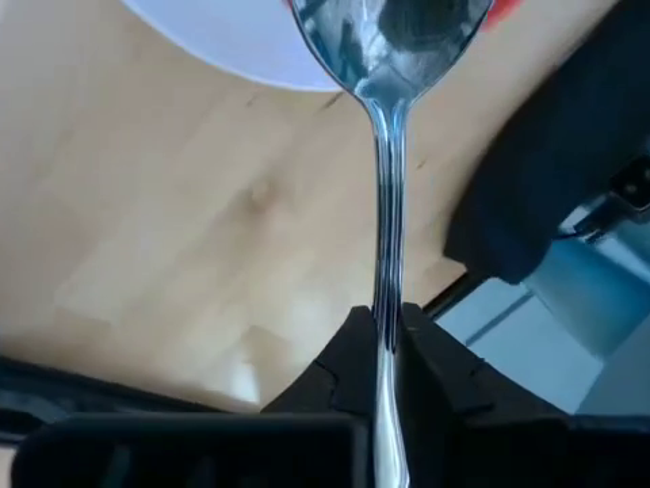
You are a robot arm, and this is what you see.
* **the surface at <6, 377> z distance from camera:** 30.4 centimetres.
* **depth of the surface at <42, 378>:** 32.0 centimetres.
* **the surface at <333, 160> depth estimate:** 29.3 centimetres.
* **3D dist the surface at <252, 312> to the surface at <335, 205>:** 11.4 centimetres.
